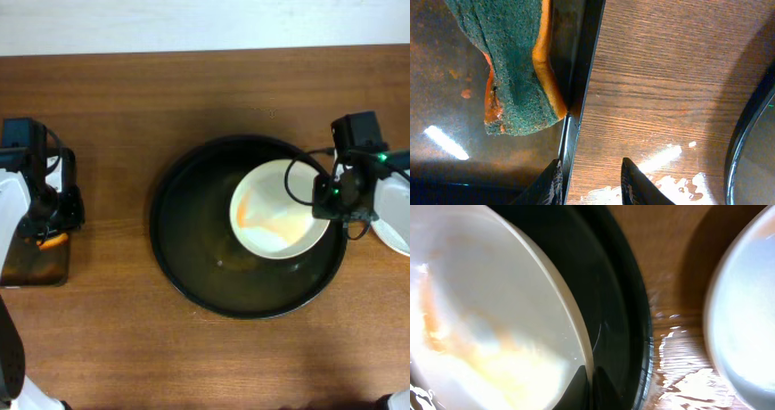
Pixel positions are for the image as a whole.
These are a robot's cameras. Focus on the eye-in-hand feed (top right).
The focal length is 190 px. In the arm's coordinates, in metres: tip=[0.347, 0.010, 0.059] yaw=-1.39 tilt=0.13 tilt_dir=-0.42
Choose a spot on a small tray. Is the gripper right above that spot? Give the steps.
Small tray: pixel (444, 114)
Where the gripper would land: (586, 115)
Error right in the image ≈ -0.114 m
Error up in the image ≈ 0.005 m
Image right, in the arm's axes = (cos(yaw), sin(yaw)) = (cos(-1.39), sin(-1.39)) = (0.180, -0.984)
Image up, in the arm's axes = (-sin(yaw), cos(yaw)) = (0.984, 0.180)
Move = error right × image right + error up × image up = -0.114 × (0.180, -0.984) + 0.005 × (0.984, 0.180) = (-0.016, 0.113) m
New position = tip + move = (0.347, 0.010) + (-0.016, 0.113) = (0.331, 0.123) m
Length of the move = √((-0.016)² + 0.113²) = 0.114 m
Lined up (within 0.02 m)? 0.114 ≥ 0.02, so no
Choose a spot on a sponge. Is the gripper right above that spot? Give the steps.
Sponge: pixel (516, 74)
Where the gripper would land: (586, 115)
Error right in the image ≈ -0.044 m
Error up in the image ≈ 0.042 m
Image right, in the arm's axes = (cos(yaw), sin(yaw)) = (cos(-1.39), sin(-1.39)) = (0.180, -0.984)
Image up, in the arm's axes = (-sin(yaw), cos(yaw)) = (0.984, 0.180)
Move = error right × image right + error up × image up = -0.044 × (0.180, -0.984) + 0.042 × (0.984, 0.180) = (0.033, 0.051) m
New position = tip + move = (0.347, 0.010) + (0.033, 0.051) = (0.380, 0.061) m
Length of the move = √(0.033² + 0.051²) = 0.061 m
Lined up (within 0.02 m)? 0.061 ≥ 0.02, so no
